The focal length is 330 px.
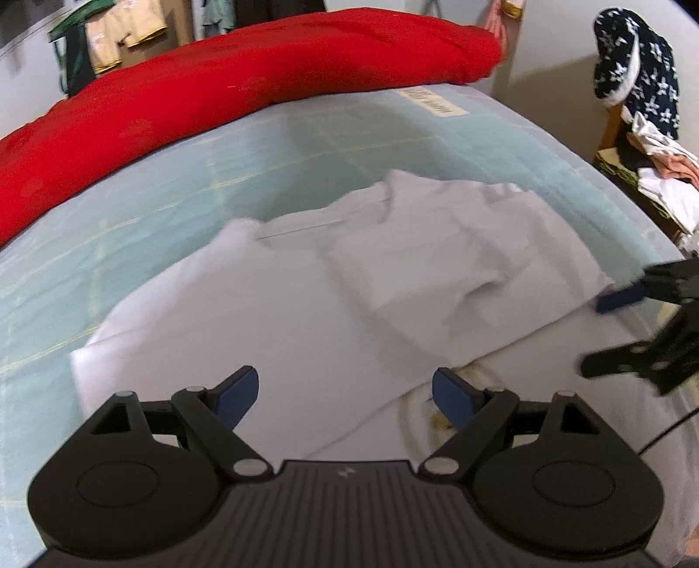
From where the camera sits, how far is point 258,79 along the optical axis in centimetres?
42.2

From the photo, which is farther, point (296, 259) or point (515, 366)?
point (296, 259)

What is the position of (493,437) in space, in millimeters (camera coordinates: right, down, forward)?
(39, 36, 74)

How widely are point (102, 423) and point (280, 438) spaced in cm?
12.7

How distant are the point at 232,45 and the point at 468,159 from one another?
484mm

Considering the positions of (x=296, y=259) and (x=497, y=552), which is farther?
(x=296, y=259)

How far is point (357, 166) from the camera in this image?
0.360 metres

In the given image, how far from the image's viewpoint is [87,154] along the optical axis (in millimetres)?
344

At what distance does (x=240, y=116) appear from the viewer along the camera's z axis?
1.472 feet

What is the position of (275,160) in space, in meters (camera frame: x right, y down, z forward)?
(-0.088, -0.169, 0.370)

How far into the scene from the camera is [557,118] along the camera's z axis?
110.2cm

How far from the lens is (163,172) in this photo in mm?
371

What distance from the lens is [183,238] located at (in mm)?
293

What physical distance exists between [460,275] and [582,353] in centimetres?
12.8

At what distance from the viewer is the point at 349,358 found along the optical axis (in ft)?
0.706

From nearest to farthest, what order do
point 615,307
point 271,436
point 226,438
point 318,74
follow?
1. point 226,438
2. point 271,436
3. point 615,307
4. point 318,74

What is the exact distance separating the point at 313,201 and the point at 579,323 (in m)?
0.281

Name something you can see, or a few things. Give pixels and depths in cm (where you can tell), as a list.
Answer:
- dark star-patterned garment (638,74)
- pale blue bed sheet (132,209): 32.8 cm
- white shirt (305,306): 23.8 cm
- red blanket (218,87): 40.0 cm
